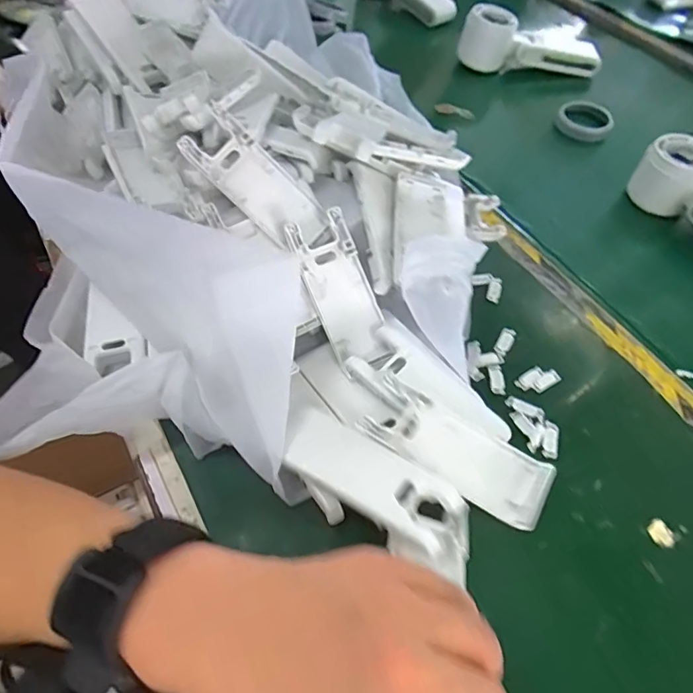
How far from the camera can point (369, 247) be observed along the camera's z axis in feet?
1.091

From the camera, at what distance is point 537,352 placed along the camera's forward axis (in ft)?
1.156

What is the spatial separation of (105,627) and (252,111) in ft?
1.151

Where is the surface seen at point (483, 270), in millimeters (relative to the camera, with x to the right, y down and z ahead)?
(109, -60, 395)

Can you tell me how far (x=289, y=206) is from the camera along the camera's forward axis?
0.331 metres

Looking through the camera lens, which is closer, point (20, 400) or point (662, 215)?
point (20, 400)

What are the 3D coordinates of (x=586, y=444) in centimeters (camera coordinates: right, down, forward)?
(15.2, 6.2, 31.4)

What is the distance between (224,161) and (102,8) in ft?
0.858

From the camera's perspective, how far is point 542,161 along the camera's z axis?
0.706 metres

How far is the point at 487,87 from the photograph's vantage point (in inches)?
25.26

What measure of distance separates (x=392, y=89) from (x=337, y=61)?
84mm

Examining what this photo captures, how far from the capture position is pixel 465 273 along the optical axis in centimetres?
31.7

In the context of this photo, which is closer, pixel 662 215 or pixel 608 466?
pixel 608 466

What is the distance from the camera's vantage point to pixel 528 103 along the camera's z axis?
65.4cm

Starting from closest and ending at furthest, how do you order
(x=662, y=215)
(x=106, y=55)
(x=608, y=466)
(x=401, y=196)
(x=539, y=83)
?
(x=608, y=466)
(x=401, y=196)
(x=106, y=55)
(x=662, y=215)
(x=539, y=83)

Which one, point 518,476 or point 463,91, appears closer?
point 518,476

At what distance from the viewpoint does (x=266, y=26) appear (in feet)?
1.560

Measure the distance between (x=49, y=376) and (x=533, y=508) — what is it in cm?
26.9

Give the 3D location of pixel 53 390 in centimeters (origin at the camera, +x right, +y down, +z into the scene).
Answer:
(-16.3, 2.4, 27.5)

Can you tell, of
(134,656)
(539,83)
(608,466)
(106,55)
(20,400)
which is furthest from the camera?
(539,83)

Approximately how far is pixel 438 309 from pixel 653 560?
188mm

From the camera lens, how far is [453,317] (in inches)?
12.24

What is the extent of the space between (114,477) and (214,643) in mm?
150
